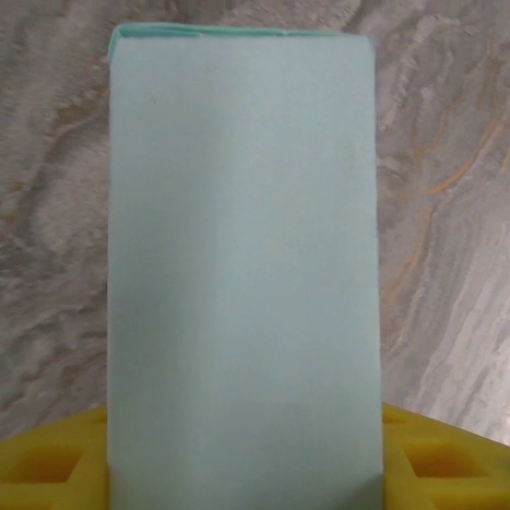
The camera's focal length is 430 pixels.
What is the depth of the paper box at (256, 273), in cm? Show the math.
Physical size ≈ 4.0 cm
Endpoints: (109, 273), (377, 273)
Size in pixels = 377 - 109 = 268 px
Distance from the camera = focal length * physical size / size in pixels = 430 * 4.0 / 268 = 6.4 cm
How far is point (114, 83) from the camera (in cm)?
6.5
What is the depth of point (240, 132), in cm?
6.4
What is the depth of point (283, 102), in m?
0.064
